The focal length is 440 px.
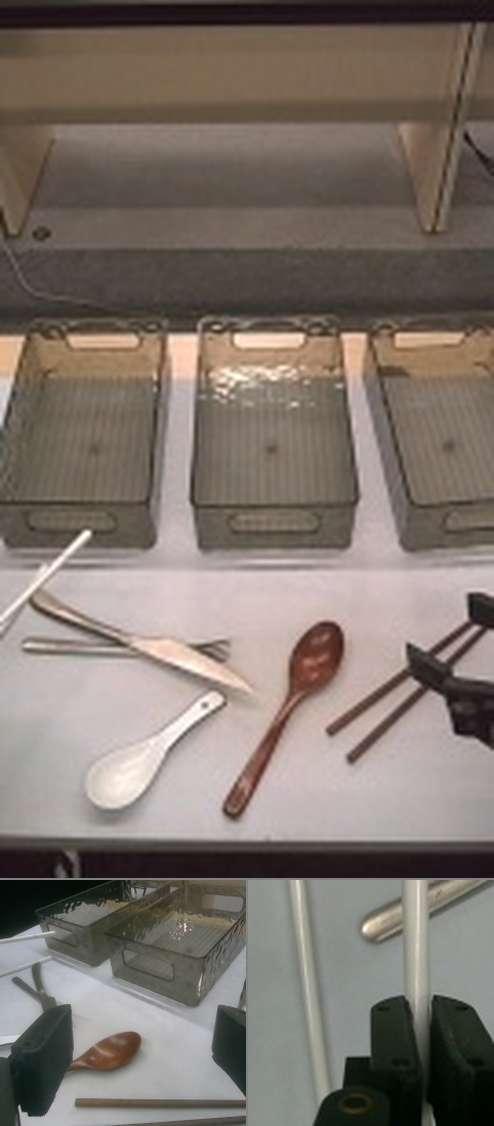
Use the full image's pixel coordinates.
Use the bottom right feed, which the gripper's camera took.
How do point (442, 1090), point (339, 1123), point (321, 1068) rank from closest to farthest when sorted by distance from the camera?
point (339, 1123) < point (442, 1090) < point (321, 1068)

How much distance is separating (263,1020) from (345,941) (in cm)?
4.8

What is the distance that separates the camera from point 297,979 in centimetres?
18.7

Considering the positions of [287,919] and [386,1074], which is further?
[287,919]

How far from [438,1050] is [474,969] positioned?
0.359ft

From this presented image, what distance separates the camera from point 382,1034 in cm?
8.6

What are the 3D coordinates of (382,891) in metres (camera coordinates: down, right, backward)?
(-0.049, 0.005, -0.192)

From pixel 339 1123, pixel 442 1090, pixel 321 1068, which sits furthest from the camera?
pixel 321 1068

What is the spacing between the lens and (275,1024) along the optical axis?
0.186 m

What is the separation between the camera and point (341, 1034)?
186 mm

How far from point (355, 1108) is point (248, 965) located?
134mm

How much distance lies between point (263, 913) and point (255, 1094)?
77 millimetres

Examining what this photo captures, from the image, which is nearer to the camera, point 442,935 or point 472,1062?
point 472,1062

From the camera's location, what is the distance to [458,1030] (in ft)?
0.286

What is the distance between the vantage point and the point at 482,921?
0.192 metres

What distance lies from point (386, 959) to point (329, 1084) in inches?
2.30

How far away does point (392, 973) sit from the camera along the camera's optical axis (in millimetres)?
189

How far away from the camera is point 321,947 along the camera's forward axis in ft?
0.621

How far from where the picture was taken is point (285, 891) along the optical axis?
191mm

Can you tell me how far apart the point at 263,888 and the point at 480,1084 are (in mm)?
149

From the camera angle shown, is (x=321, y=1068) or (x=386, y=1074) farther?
(x=321, y=1068)

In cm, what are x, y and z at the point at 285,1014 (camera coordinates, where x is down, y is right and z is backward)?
(0.5, -3.6, -18.6)

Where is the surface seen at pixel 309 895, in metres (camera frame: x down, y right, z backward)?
(-0.047, -0.027, -0.191)
